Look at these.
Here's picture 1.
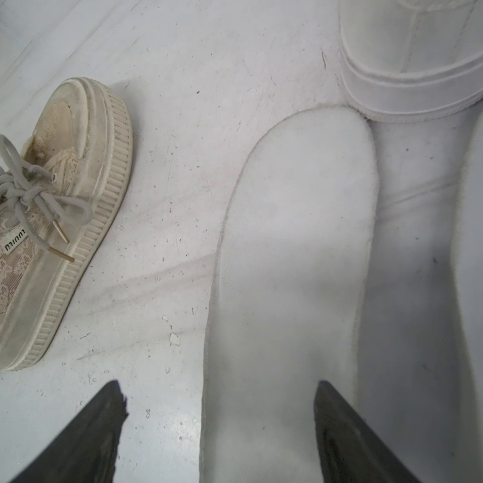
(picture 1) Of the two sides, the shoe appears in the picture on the left.
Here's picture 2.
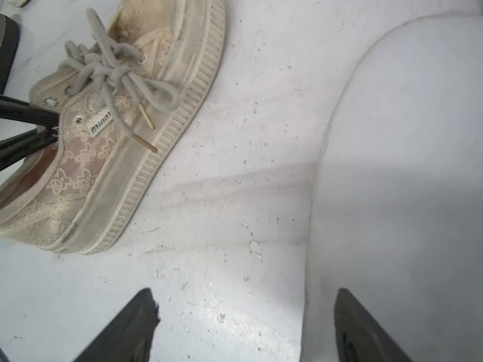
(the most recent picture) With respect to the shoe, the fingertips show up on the right side of the frame.
